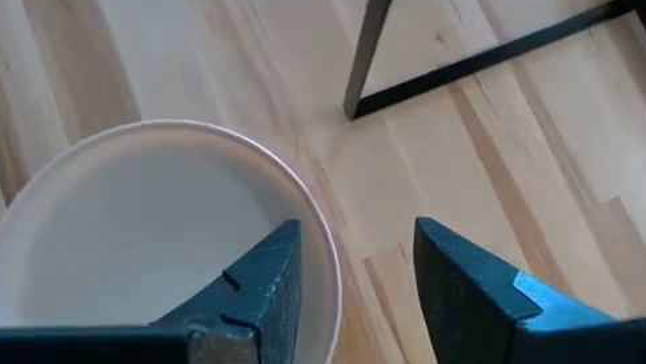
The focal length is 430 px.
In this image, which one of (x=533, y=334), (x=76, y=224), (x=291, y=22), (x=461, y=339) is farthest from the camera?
(x=291, y=22)

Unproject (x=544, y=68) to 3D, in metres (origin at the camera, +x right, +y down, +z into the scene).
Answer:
(0.140, -0.072, 0.272)

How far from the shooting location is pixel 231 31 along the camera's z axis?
26.3cm

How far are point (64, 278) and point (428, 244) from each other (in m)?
0.227

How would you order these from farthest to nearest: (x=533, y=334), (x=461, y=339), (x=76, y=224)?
(x=76, y=224)
(x=461, y=339)
(x=533, y=334)

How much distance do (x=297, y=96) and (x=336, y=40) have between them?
44 millimetres

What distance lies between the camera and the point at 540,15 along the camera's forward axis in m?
0.276

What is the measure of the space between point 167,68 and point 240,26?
0.170ft

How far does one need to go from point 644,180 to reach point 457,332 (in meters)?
0.256

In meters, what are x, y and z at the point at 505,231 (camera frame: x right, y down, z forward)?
(0.108, 0.029, 0.259)

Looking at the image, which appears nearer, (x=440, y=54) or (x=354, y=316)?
(x=354, y=316)

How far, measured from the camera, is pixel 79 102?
0.253 m

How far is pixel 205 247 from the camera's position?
248 millimetres

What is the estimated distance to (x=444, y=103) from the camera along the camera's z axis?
0.871ft

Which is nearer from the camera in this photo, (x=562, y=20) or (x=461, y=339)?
(x=461, y=339)

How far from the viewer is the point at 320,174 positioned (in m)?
0.257

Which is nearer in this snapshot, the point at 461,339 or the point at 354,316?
the point at 461,339

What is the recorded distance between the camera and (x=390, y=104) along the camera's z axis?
26.3 cm

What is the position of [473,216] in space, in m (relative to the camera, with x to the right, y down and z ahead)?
(0.089, 0.020, 0.258)

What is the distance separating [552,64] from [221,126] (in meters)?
0.211

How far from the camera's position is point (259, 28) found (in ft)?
0.868

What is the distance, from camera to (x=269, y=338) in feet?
0.216

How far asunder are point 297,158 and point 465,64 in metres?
0.120
